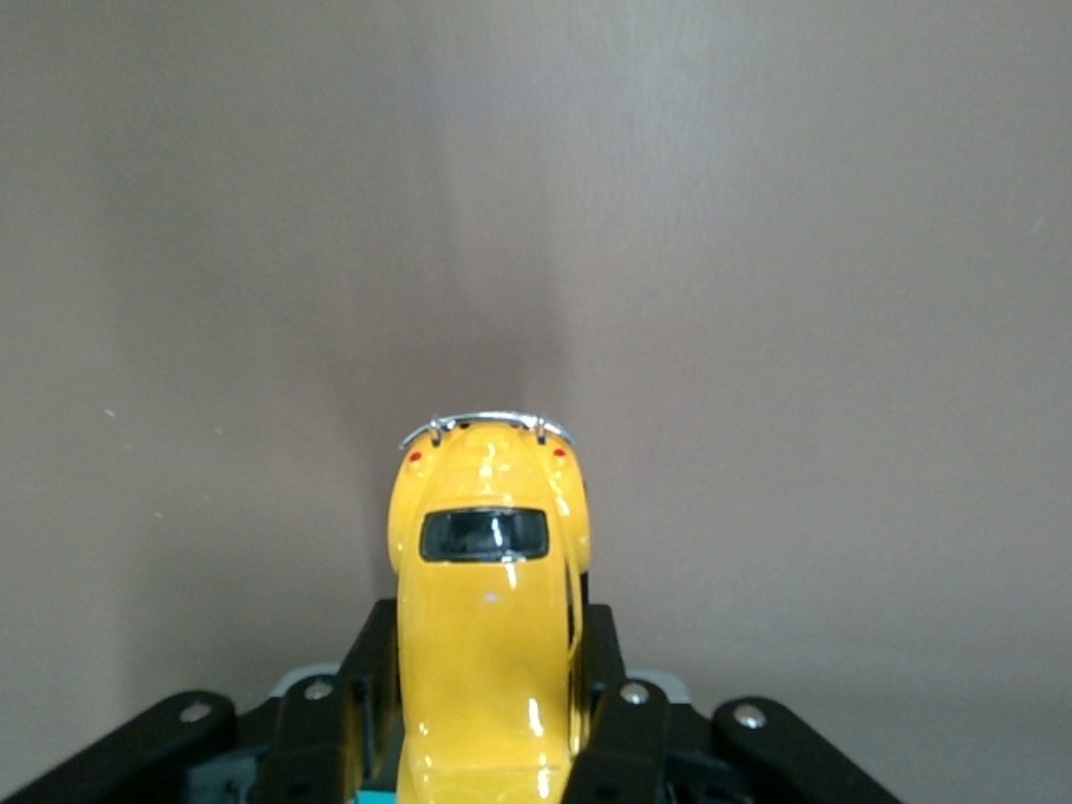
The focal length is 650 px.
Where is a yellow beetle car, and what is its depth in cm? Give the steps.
Pixel: (489, 548)
Edges: (397, 608), (582, 608)
Apparent size = 582 - 397 = 185 px
Physical size ≈ 4.0 cm
Depth = focal length · physical size / apparent size = 650 · 4.0 / 185 = 14.1 cm
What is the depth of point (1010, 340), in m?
0.214
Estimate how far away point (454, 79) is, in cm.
20.5
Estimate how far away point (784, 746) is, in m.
0.100
